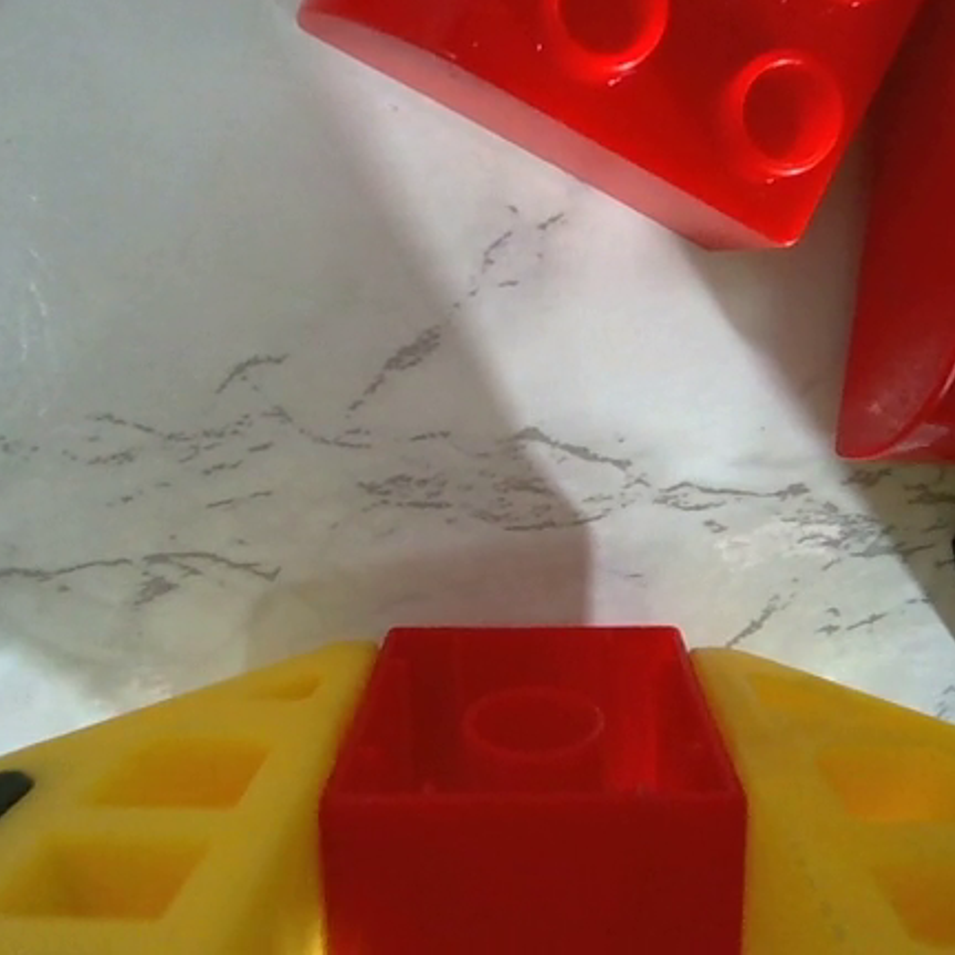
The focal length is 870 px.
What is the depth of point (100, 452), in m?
0.086
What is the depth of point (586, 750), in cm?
7.6
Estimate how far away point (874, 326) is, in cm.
8.7
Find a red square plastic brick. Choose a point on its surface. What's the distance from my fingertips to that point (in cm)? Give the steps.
Where the fingertips would meet: pixel (536, 690), depth ≈ 9.5 cm
Red square plastic brick: pixel (606, 843), depth ≈ 6.4 cm
Forward = object depth - fingertip depth = 6.4 - 9.5 = -3.1 cm
Right of the fingertips ≈ 0.5 cm
Down from the fingertips ≈ 0.2 cm
Distance = sqrt(forward^2 + right^2 + down^2) = sqrt((-3.1)^2 + 0.5^2 + 0.2^2) = 3.1 cm
